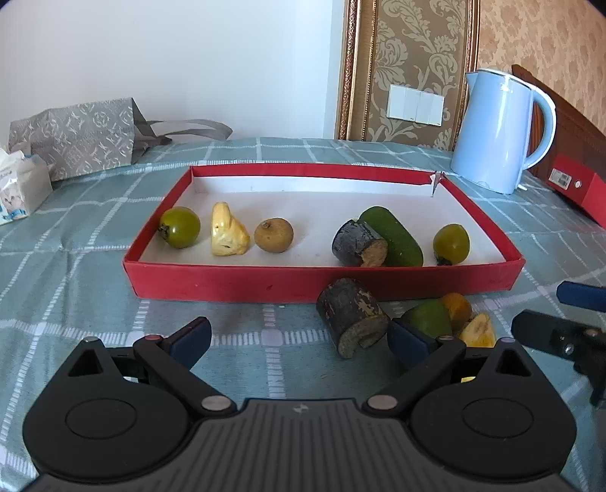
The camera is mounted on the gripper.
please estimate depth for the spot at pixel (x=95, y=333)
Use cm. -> 15.0 cm
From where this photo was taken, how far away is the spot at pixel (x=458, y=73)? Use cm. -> 58.4 cm
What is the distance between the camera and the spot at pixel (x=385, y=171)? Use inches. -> 13.1 in
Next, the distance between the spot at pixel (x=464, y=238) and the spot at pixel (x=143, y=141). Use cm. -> 52.8 cm
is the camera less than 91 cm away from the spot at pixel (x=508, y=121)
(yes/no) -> yes
